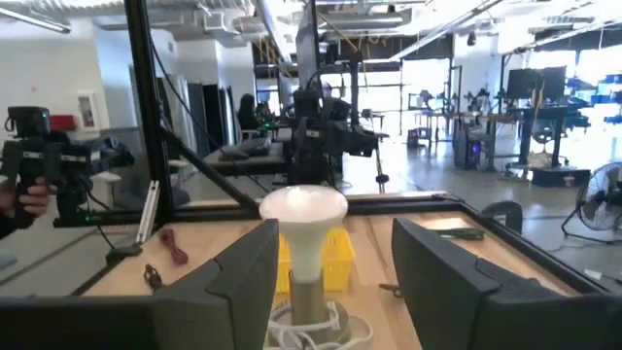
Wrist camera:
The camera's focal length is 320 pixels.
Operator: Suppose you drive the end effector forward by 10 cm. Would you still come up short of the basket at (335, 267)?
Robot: Yep
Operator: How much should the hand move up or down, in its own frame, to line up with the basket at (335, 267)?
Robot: Down by 22.5 cm
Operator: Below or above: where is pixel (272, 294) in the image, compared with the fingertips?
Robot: Below
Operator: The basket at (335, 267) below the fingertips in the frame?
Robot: Yep
